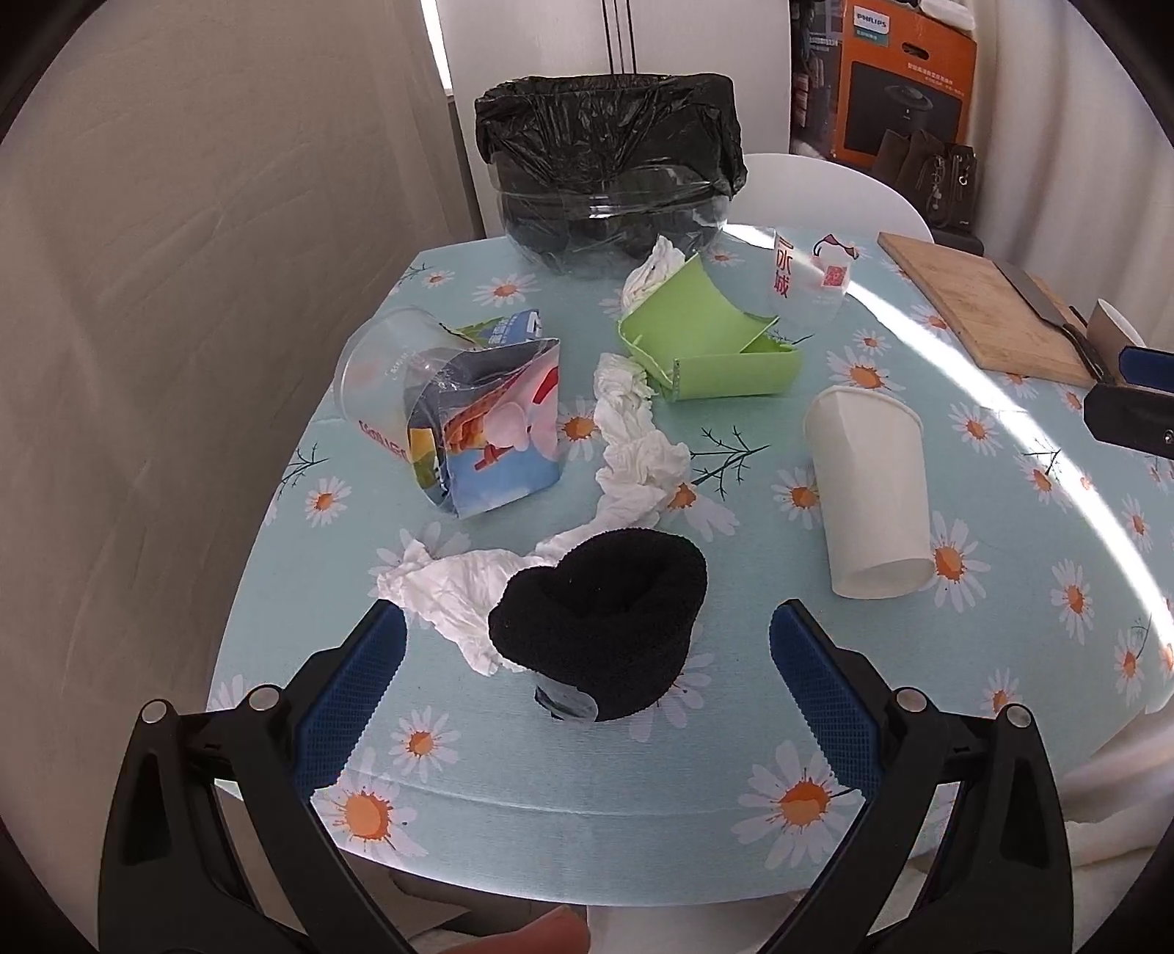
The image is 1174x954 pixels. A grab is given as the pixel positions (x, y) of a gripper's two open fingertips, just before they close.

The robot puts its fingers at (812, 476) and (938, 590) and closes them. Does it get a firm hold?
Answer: No

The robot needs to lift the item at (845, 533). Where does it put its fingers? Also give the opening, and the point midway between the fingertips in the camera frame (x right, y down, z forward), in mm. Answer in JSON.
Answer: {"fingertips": [[798, 493], [941, 511]], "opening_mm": 88, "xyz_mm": [144, 13, 193]}

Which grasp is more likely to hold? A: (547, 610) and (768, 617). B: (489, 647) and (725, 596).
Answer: B

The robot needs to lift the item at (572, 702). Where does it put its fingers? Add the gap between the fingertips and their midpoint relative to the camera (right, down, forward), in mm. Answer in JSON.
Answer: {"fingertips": [[489, 650], [725, 594]], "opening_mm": 90, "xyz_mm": [8, 54, 158]}

